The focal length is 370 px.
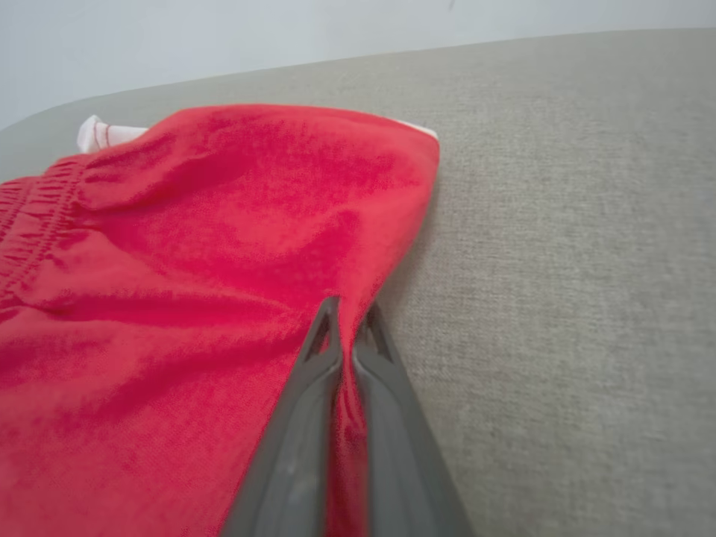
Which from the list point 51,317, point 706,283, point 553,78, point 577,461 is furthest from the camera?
point 553,78

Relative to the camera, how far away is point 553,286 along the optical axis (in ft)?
0.361

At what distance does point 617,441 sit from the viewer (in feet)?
0.262

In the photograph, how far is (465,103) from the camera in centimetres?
20.0

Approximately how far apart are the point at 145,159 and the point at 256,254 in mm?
61

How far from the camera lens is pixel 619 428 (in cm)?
8.2

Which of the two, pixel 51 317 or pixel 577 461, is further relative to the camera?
pixel 51 317

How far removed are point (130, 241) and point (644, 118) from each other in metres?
0.220

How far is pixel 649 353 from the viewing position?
0.091 m

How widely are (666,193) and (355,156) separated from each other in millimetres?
109

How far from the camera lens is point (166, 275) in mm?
132

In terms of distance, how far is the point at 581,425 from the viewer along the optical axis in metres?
0.084

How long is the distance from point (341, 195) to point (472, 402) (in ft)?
0.271

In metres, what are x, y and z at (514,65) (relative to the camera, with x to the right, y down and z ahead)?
(0.096, -0.125, 0.233)

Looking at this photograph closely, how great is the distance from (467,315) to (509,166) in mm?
77

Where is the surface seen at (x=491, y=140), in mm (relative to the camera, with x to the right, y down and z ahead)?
(60, -57, 169)

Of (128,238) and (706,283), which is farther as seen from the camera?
(128,238)

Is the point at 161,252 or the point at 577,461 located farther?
the point at 161,252

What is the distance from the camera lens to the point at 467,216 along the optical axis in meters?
0.136

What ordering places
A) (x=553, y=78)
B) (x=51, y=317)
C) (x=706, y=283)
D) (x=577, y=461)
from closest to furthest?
(x=577, y=461)
(x=706, y=283)
(x=51, y=317)
(x=553, y=78)

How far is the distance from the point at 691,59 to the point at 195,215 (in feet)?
0.872

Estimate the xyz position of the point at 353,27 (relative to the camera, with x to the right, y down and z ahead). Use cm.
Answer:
(-0.5, -30.8, 49.1)

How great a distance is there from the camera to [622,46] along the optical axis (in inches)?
8.94
